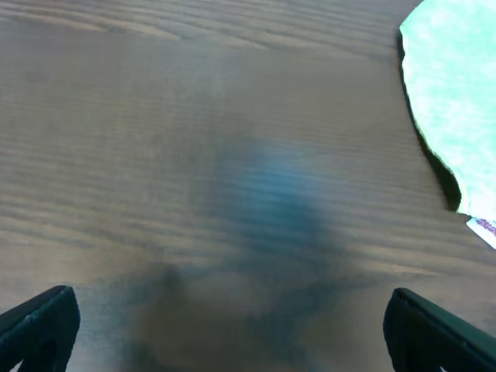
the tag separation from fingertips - 20.4 cm
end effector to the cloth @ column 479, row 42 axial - 26.3 cm
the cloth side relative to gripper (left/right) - right
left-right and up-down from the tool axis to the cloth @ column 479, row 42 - right by 23.2 cm and up by 5.7 cm
